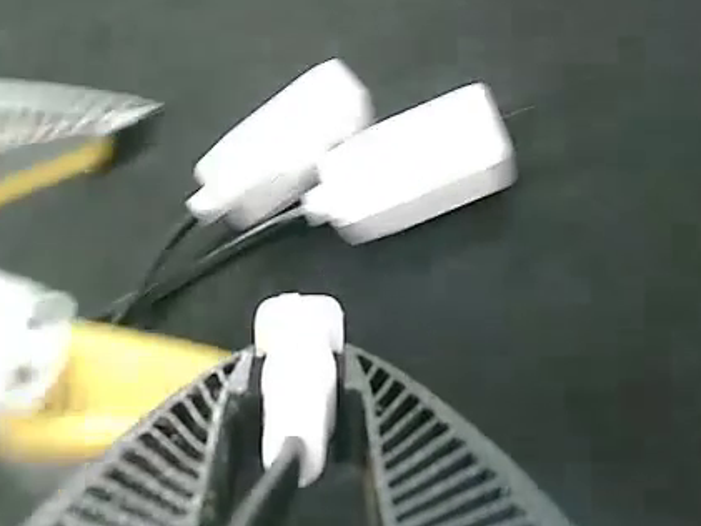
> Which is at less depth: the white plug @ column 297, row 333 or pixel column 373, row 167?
white plug @ column 297, row 333
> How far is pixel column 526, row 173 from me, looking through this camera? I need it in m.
0.230
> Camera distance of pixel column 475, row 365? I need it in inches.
8.4
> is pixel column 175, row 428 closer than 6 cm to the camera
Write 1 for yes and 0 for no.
0
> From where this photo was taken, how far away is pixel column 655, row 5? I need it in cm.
24.0
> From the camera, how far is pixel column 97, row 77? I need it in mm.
290
